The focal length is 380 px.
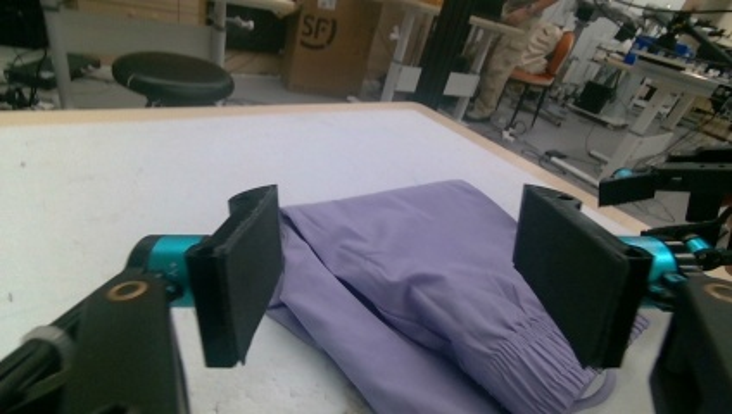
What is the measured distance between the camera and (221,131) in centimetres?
38.1

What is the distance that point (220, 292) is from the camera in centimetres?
7.0

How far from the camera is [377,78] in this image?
294.8cm

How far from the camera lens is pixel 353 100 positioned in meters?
2.625

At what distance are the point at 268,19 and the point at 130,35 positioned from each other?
1.111m

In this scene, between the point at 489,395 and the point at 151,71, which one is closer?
the point at 489,395

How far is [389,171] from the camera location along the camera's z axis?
0.400 meters

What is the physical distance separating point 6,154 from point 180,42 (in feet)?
5.284

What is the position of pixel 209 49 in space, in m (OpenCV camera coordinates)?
(-0.707, -0.713, 1.685)

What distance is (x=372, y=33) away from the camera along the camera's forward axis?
2.503 m

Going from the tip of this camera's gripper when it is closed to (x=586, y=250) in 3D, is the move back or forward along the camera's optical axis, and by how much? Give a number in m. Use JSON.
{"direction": "back", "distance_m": 0.036}

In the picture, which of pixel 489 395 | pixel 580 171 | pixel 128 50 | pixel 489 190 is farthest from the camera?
pixel 580 171

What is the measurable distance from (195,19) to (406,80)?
1242 millimetres

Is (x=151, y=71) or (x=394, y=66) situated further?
(x=394, y=66)

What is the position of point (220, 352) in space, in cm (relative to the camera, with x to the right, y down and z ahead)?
(-2.9, 2.9, 7.3)

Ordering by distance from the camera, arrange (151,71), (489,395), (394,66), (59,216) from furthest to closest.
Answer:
1. (394,66)
2. (151,71)
3. (59,216)
4. (489,395)

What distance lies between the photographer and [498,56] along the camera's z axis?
2760 mm

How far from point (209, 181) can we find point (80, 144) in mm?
110

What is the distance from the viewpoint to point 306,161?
37.2 cm

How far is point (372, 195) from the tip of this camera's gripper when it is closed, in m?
0.211

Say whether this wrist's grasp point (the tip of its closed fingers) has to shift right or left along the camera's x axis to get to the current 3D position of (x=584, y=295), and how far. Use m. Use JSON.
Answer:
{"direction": "right", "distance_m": 0.036}

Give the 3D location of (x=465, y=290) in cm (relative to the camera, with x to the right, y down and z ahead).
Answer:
(6.2, 5.3, 23.6)

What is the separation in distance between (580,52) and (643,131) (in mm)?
2199

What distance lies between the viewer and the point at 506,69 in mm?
2790

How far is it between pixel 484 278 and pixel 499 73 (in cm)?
290.0

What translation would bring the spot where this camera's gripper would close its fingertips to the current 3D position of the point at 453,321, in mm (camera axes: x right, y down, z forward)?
(40, 58, 100)

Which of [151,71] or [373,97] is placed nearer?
[151,71]
